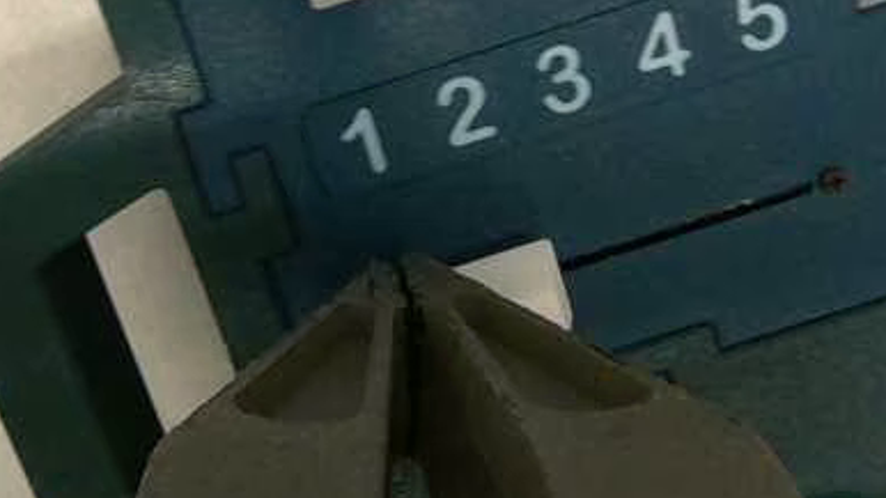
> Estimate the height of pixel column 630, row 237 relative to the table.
8.8 centimeters
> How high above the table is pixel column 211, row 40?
8.8 centimeters
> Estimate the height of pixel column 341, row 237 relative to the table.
8.8 centimeters
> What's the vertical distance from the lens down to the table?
23.0 centimeters
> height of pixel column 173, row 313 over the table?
0.0 centimeters
